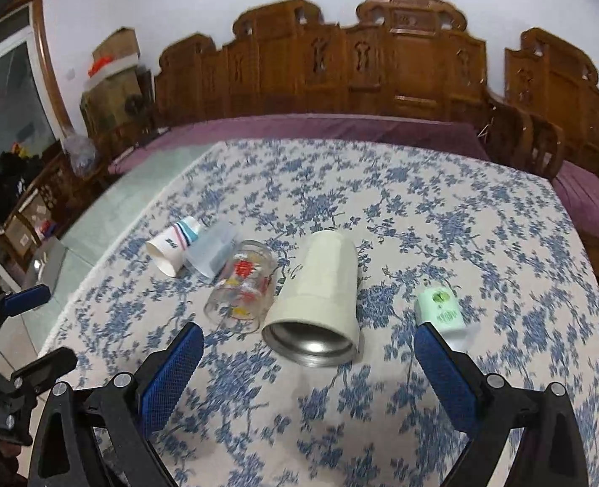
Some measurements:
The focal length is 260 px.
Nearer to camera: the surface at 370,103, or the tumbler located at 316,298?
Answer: It's the tumbler located at 316,298.
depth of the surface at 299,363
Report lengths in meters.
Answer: I'd estimate 0.26 meters.
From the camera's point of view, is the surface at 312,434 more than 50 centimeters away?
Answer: No
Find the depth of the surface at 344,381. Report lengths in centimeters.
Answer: 24 centimeters from the camera.
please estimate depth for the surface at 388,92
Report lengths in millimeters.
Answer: Around 1022 millimeters.
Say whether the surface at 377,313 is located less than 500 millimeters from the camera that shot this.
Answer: Yes
